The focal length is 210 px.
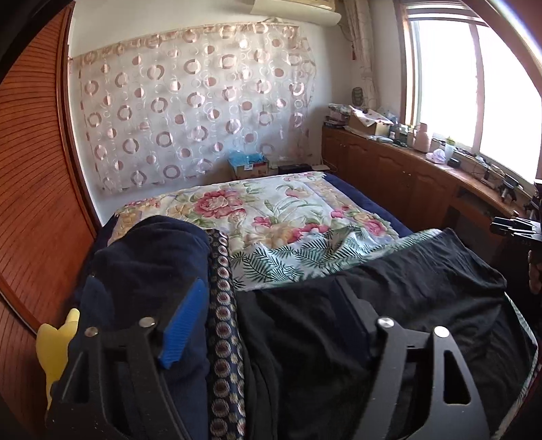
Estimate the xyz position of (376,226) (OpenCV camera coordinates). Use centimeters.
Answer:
(48.0, 2.7, 87.1)

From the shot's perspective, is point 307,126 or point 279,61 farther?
point 307,126

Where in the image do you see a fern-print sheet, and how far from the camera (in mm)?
[288,261], 686 mm

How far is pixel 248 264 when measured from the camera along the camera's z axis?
64.3 centimetres

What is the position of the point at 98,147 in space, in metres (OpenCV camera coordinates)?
(-1.482, -0.650, 1.283)

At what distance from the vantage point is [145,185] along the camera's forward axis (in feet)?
5.40

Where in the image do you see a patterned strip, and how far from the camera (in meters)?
[220,305], 0.200 meters

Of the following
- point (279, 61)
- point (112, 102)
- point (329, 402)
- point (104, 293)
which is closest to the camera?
point (329, 402)

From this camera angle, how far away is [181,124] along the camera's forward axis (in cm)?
152.6

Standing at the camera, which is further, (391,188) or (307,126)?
(307,126)

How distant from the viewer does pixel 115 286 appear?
176 millimetres

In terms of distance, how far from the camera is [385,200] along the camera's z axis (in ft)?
4.86

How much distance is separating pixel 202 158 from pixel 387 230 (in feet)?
5.11

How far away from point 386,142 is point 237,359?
170.7 centimetres

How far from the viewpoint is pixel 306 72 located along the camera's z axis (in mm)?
1630

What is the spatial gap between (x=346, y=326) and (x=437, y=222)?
1428 mm

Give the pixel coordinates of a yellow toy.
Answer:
[57, 353]

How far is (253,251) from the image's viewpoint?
67.9 centimetres

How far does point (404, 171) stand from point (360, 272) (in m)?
1.31

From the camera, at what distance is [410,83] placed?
1.24 m
